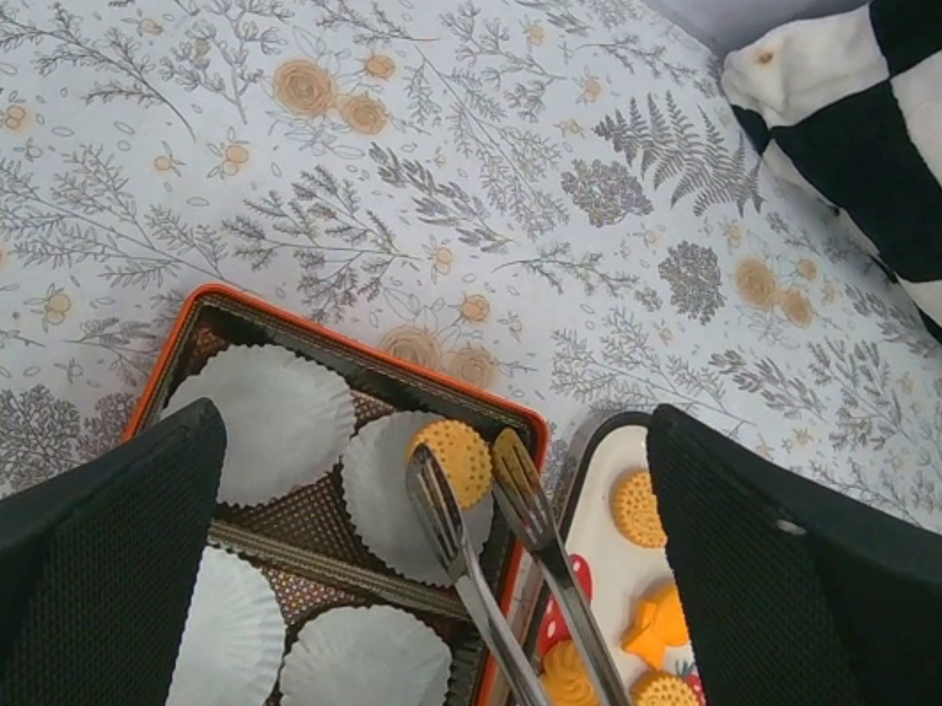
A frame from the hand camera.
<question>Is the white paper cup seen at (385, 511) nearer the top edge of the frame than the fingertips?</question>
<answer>No.</answer>
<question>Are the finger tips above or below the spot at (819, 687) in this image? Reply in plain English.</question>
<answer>In the image, the finger tips are above the spot at (819, 687).</answer>
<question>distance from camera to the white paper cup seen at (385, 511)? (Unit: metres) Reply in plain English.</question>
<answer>Roughly 0.413 m.</answer>
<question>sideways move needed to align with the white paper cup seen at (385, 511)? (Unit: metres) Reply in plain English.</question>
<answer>Approximately 0.032 m to the left.</answer>
